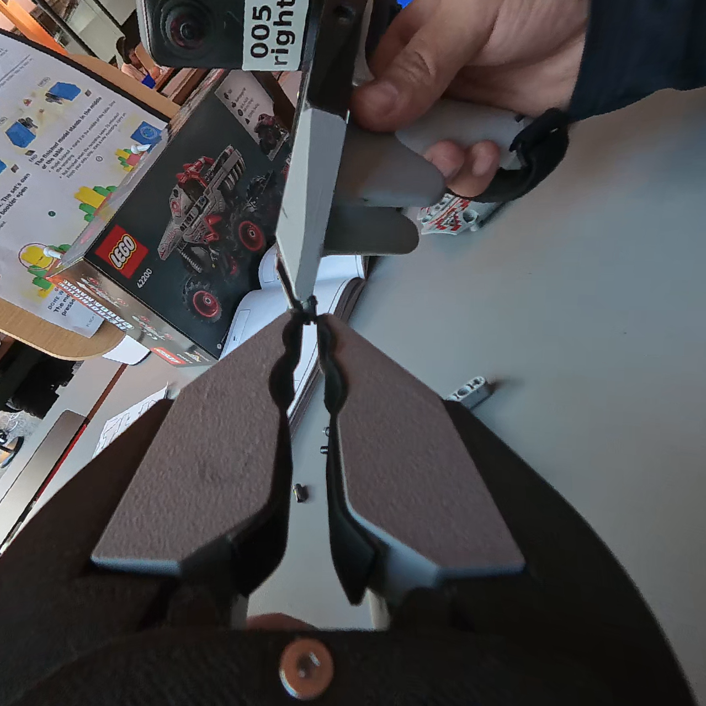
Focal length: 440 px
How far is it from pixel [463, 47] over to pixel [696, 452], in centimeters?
16.8 centimeters
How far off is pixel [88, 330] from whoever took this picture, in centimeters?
40.4 centimeters
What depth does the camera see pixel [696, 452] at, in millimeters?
164 millimeters
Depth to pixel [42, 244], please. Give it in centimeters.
41.3 centimeters
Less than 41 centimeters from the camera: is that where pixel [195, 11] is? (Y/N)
Y
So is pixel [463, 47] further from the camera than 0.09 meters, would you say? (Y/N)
Y
